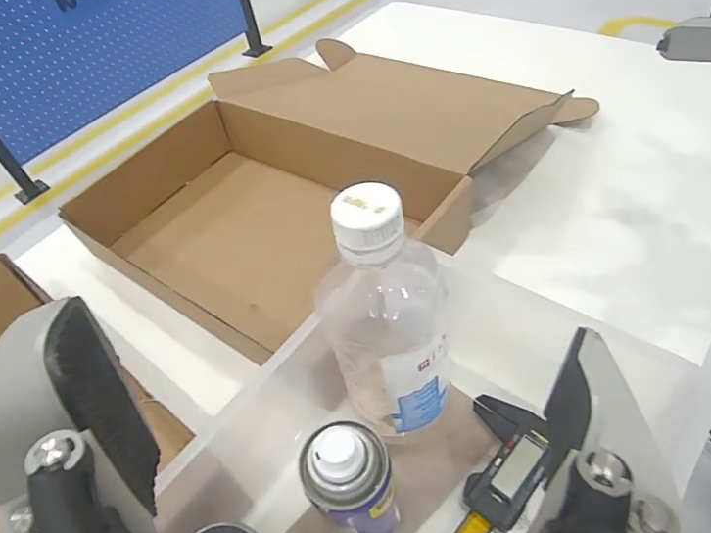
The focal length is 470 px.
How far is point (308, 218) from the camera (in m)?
0.474
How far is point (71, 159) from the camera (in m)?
2.252
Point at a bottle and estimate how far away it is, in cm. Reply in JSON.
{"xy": [378, 300], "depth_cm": 21.9}
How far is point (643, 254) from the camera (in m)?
0.387
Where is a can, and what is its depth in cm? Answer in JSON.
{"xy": [344, 461], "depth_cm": 21.4}
